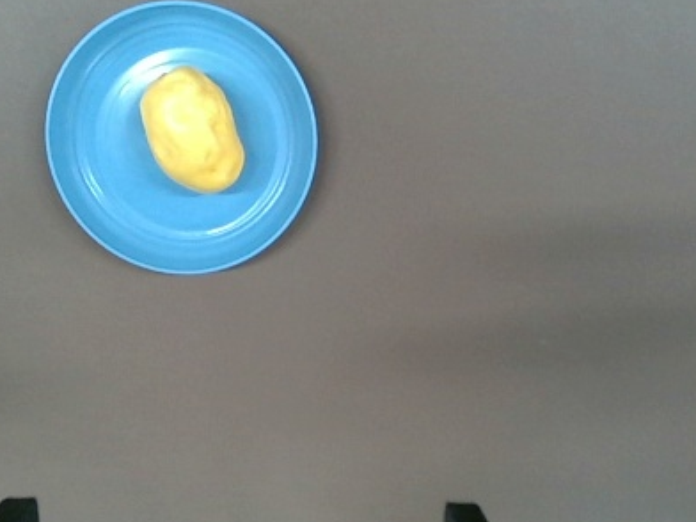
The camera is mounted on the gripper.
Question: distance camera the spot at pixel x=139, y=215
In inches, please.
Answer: 20.4 in.

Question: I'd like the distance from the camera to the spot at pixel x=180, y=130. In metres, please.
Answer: Approximately 0.461 m.

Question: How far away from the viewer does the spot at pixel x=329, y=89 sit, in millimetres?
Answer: About 517 mm from the camera.

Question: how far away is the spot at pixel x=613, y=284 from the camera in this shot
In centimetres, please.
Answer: Roughly 57.4 cm from the viewpoint.

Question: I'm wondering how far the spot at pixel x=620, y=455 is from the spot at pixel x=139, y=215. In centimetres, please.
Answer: Roughly 45.7 cm in a straight line.

